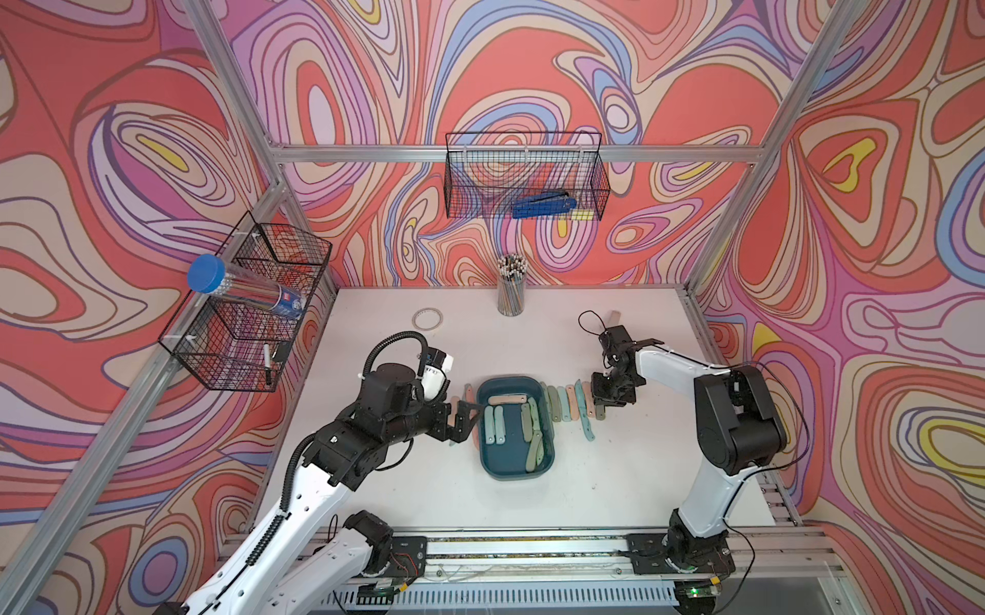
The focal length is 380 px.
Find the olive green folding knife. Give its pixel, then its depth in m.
(557, 404), 0.963 m
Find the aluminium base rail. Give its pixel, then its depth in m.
(383, 555), 0.667 m
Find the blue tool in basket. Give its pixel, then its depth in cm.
(563, 201), 87.7 cm
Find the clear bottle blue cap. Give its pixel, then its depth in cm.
(208, 273), 63.3 cm
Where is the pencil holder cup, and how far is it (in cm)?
(511, 269), 101.8 cm
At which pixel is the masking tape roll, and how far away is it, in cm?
(427, 319), 115.1 cm
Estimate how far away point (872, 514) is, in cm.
67.3
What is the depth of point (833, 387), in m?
0.742
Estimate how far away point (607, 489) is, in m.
0.840
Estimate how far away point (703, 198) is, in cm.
103.5
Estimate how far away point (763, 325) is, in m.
0.939
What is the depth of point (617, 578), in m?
0.730
